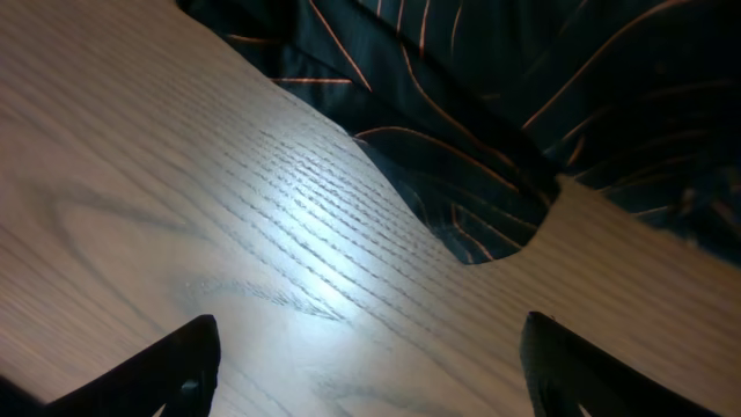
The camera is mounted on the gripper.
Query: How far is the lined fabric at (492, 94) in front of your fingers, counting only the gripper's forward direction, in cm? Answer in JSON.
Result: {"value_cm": 7.2}
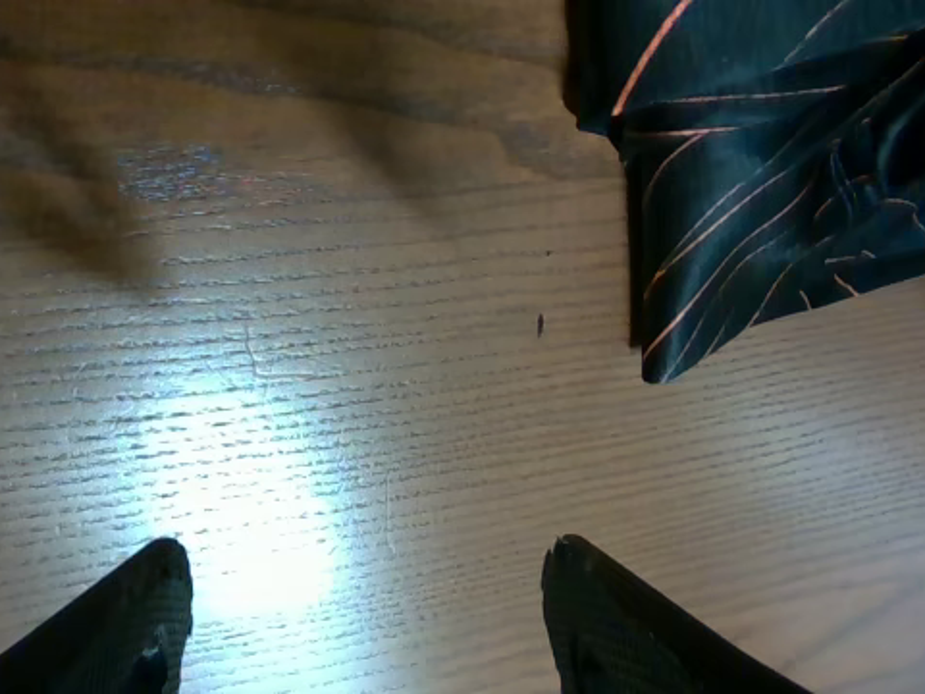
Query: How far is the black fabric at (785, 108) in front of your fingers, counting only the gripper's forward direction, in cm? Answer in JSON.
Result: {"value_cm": 9.5}
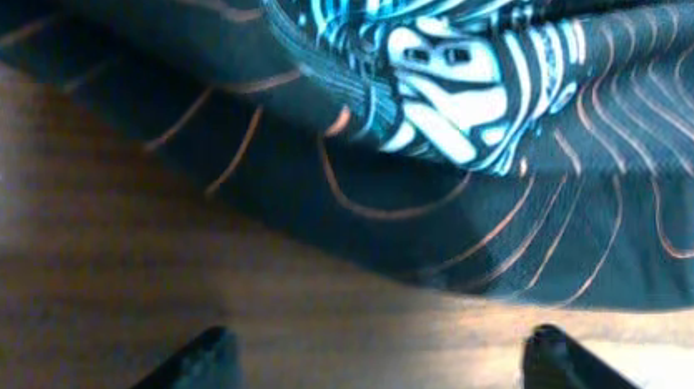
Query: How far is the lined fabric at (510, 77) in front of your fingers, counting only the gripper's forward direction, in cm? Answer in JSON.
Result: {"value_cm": 2.9}
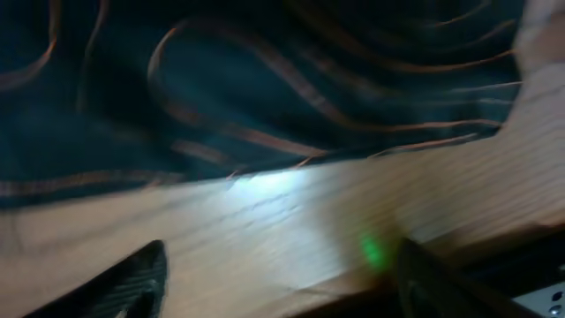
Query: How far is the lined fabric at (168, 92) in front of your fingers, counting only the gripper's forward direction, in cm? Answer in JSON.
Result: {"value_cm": 3.6}
